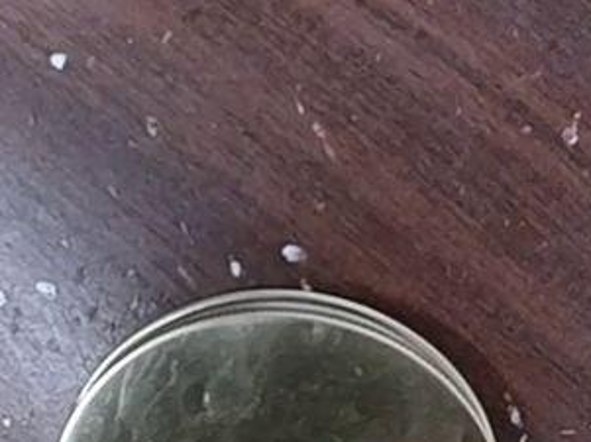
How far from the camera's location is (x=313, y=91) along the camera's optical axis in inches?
4.44

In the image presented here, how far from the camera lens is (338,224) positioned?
4.49 inches

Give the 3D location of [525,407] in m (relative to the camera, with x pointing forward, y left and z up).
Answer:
(0.115, -0.043, -0.034)

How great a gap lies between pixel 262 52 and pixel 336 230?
0.03 m

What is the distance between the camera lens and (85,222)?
4.52 inches

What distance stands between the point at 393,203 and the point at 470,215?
0.01 metres

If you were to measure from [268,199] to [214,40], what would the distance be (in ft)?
0.10

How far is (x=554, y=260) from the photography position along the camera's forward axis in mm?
114

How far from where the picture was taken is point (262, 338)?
0.10m

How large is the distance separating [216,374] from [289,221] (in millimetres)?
29

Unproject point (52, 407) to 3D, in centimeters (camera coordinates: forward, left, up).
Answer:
(11.7, 4.6, -3.5)

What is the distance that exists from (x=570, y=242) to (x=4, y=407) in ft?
0.36

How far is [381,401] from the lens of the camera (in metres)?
0.10

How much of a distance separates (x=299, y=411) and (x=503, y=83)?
6.6 centimetres

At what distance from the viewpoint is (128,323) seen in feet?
0.38

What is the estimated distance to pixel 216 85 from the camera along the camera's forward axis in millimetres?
113

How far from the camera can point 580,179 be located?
11.3 cm

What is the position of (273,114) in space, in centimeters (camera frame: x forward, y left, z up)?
(11.3, 0.4, 1.8)
